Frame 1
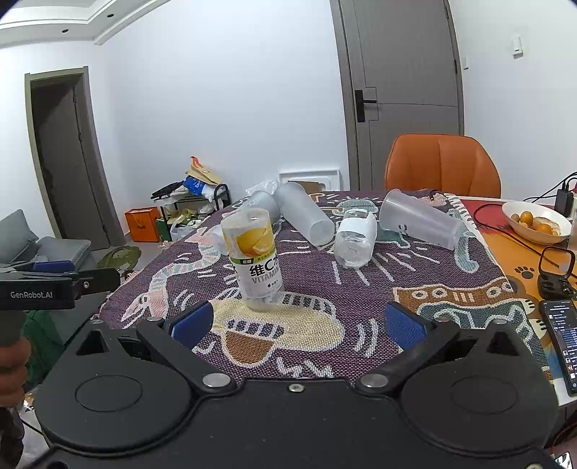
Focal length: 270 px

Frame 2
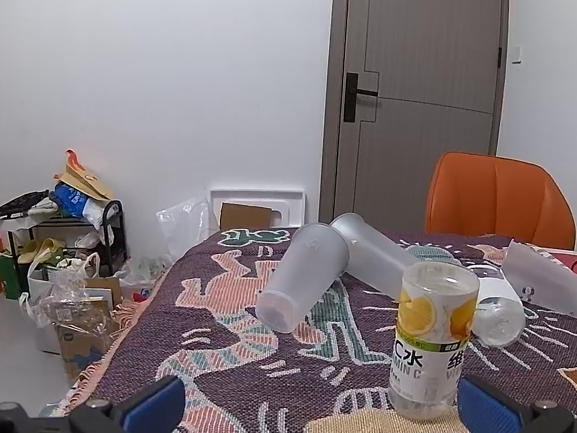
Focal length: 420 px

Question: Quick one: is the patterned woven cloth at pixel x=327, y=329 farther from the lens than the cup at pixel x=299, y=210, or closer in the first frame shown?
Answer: closer

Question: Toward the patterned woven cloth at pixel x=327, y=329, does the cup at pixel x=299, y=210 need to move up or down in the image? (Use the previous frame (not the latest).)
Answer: down

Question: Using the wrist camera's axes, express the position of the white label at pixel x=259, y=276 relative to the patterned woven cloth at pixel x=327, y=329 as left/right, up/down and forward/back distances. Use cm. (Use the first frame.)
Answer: 8.1 centimetres left, 6.2 centimetres up, 1.8 centimetres forward

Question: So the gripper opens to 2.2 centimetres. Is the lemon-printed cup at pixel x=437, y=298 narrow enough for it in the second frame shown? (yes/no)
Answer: no

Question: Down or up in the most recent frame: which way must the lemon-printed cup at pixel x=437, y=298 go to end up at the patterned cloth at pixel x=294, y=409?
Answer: down

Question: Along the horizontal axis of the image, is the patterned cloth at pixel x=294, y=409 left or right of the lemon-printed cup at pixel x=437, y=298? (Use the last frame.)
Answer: left

